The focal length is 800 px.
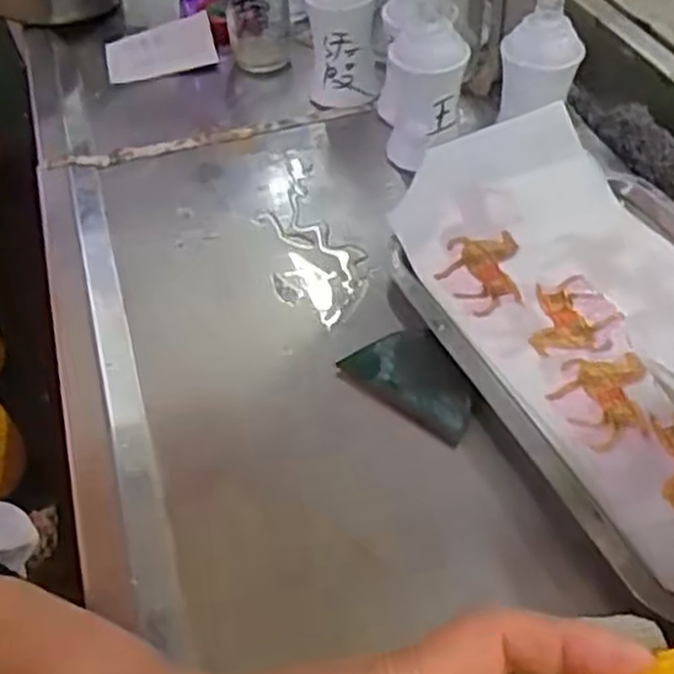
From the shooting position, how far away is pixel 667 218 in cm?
55.0

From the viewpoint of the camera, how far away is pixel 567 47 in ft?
1.815

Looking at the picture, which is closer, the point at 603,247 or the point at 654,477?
the point at 654,477

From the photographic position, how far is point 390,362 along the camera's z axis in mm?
469

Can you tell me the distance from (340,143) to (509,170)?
0.147 m

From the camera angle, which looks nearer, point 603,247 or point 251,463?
point 251,463

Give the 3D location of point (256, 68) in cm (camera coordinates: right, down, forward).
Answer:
(-7.1, -23.8, 71.2)

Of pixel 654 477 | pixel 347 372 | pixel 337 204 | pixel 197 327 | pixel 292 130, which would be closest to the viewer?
pixel 654 477

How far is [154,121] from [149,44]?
73 mm

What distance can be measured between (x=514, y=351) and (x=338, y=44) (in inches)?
11.91

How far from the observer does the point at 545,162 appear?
22.53 inches

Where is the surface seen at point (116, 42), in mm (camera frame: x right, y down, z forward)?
(-206, -275, 747)

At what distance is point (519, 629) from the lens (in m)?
0.226

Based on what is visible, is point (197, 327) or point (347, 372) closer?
point (347, 372)

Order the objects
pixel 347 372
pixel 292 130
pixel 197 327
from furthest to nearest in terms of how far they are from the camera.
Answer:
pixel 292 130, pixel 197 327, pixel 347 372

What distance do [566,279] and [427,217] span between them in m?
0.102

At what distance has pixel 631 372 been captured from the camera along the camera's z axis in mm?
467

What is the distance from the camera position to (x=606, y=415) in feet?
1.461

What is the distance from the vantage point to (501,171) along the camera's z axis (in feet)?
1.865

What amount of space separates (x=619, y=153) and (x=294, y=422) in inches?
13.52

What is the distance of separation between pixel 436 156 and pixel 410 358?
173mm

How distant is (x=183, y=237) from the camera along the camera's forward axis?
567mm

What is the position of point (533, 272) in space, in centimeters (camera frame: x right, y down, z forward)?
(12.7, -4.2, 52.4)
